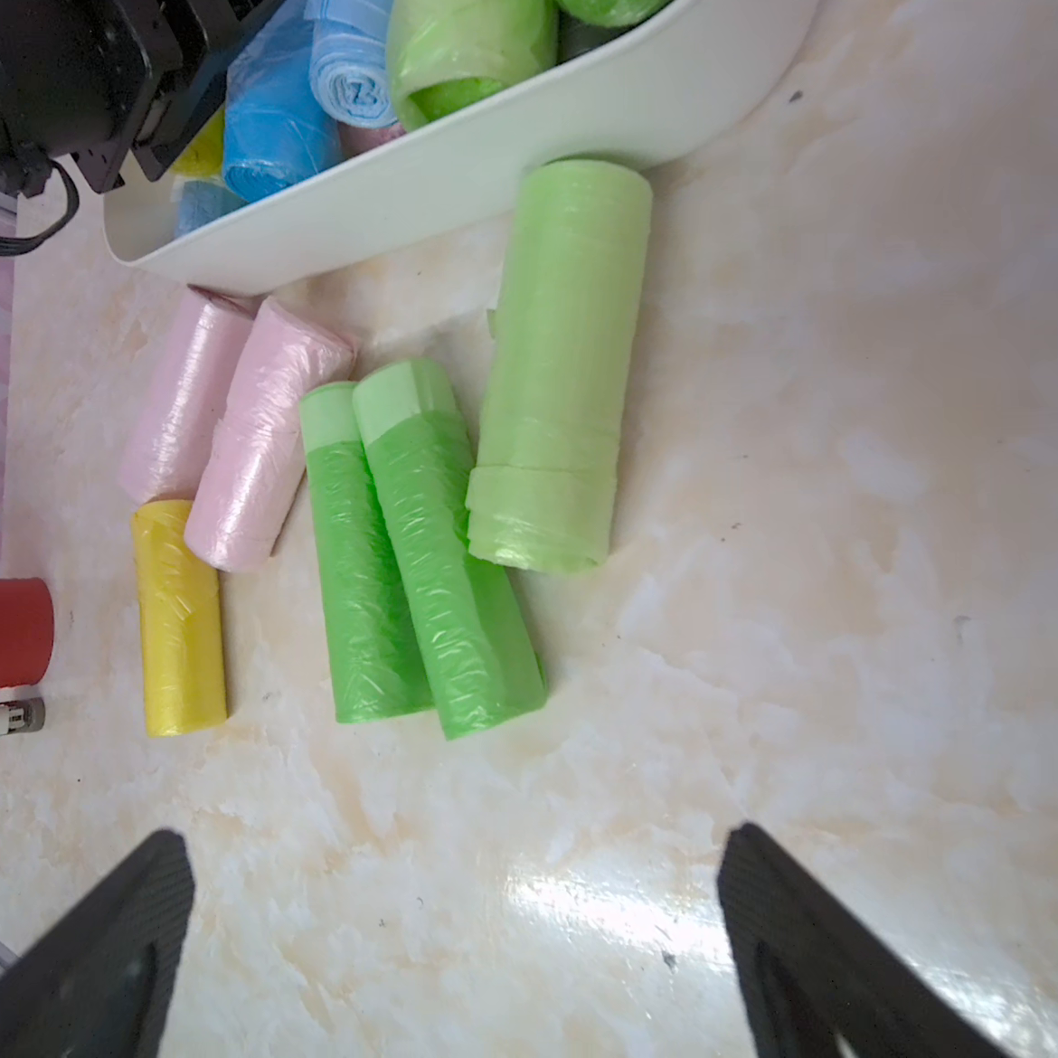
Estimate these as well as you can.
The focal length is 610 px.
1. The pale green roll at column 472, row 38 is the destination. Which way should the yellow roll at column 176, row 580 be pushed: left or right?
Right.
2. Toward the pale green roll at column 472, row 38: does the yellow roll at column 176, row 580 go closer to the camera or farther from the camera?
Closer.
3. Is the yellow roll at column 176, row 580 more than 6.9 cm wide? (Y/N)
N.
